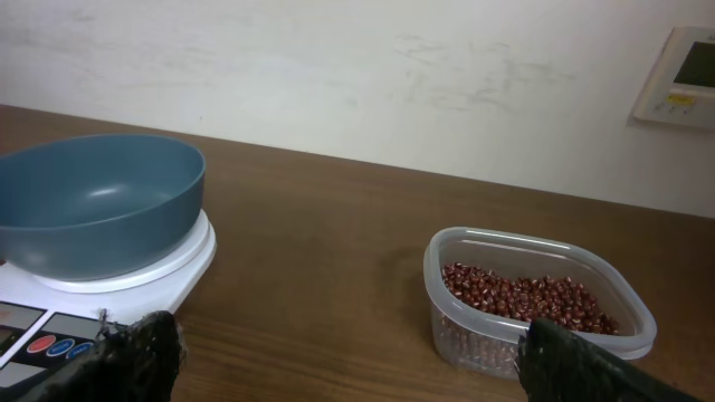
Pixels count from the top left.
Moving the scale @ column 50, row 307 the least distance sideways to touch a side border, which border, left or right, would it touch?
left
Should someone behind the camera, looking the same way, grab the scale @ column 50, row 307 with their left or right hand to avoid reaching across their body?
left
